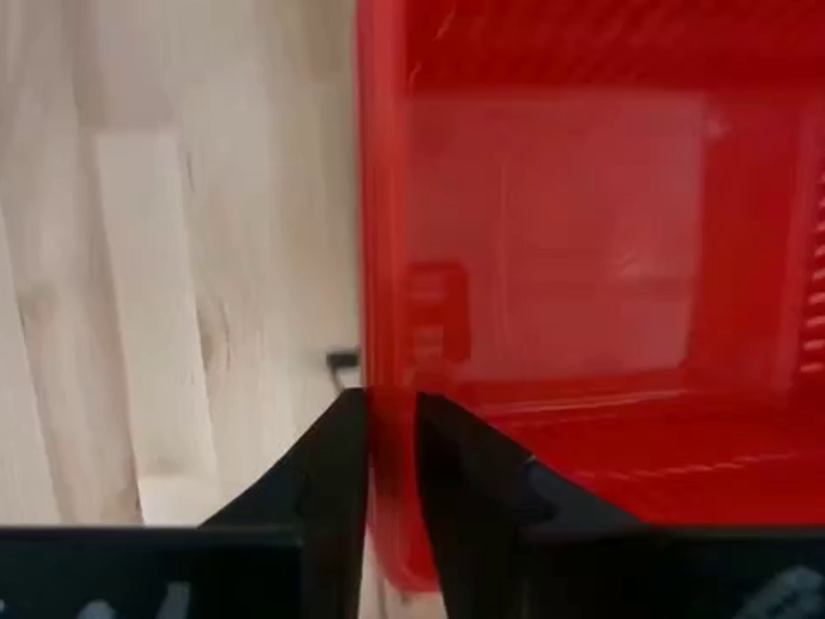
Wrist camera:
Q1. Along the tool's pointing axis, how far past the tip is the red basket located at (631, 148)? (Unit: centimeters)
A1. 13.1 centimeters

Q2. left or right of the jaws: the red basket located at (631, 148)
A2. Right

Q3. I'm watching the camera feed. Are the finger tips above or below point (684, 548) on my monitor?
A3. Above

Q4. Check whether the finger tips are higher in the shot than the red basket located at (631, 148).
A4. No

